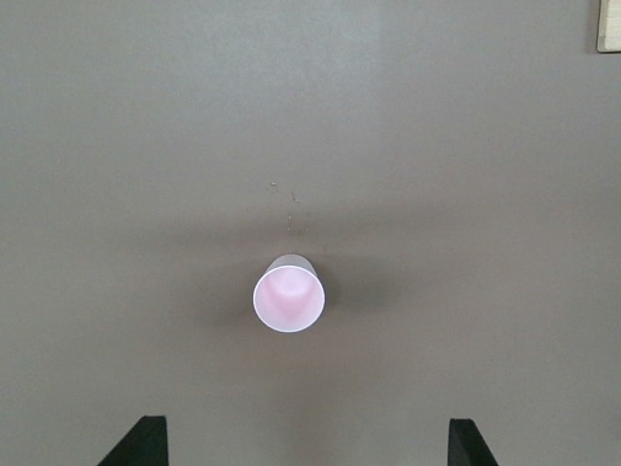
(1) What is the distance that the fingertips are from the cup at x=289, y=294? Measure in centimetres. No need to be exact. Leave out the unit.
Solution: 39
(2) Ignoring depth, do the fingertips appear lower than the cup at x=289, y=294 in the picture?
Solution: yes
